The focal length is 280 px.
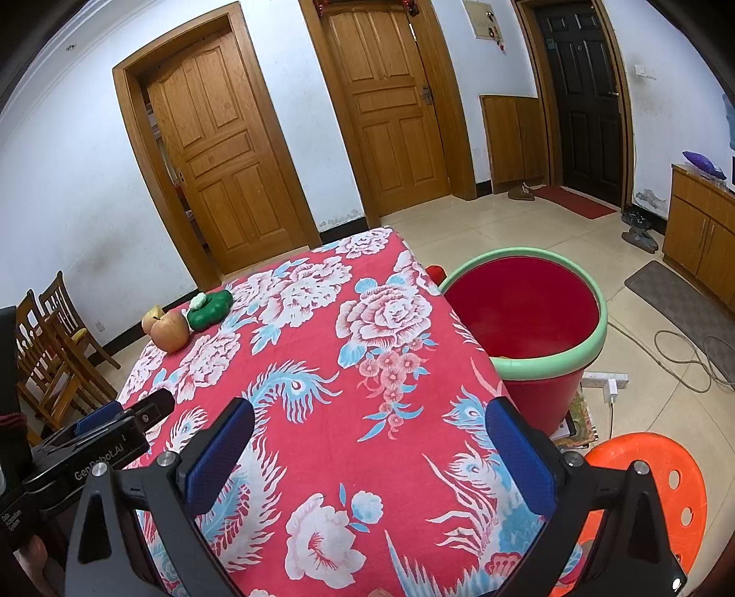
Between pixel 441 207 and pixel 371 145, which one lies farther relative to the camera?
pixel 441 207

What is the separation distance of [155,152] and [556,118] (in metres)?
3.304

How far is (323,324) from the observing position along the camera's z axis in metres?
0.343

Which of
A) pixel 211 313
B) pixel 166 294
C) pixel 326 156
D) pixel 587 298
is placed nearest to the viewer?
pixel 587 298

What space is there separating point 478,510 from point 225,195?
2.266 meters

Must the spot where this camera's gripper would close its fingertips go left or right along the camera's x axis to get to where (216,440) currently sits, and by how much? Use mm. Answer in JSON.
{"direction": "left", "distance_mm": 52}

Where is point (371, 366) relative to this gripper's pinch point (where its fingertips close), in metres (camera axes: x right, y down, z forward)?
(0.002, 0.009, 0.141)

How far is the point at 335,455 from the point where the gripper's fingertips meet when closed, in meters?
0.107

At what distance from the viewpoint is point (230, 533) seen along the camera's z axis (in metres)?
0.158

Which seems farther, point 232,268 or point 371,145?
point 232,268

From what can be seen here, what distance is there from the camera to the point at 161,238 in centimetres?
152.3

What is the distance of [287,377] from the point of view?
286 mm

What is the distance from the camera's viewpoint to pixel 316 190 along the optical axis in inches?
68.39

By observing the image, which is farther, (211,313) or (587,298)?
(211,313)

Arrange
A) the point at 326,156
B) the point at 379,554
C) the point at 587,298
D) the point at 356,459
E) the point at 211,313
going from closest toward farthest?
1. the point at 379,554
2. the point at 356,459
3. the point at 587,298
4. the point at 211,313
5. the point at 326,156

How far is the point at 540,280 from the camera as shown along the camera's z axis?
38.3cm

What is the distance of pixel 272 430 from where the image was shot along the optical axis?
0.236 metres

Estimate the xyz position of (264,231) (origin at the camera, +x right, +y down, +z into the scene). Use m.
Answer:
(-0.802, -0.680, 2.006)

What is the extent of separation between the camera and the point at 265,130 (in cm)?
143.7

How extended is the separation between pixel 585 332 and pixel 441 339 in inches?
8.92

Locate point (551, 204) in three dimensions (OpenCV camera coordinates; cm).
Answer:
(144.0, -90.7, 174.9)

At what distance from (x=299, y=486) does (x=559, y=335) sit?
17.38 inches

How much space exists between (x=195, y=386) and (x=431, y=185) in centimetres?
236.9

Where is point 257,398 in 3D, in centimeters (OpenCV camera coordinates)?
(-11.7, 8.3, 27.3)

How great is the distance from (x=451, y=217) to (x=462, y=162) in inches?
21.39

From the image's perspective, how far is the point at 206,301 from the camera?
43.6cm

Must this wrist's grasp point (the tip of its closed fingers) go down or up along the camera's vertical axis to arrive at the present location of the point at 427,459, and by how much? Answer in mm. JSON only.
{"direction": "down", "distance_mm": 65}
